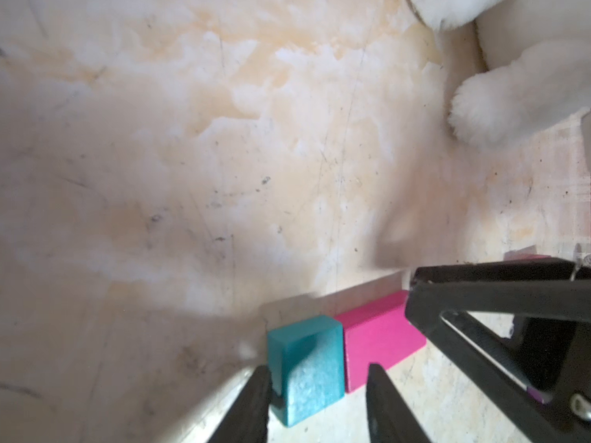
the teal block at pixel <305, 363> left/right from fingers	0.4 cm left
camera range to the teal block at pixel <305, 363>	10.2 cm
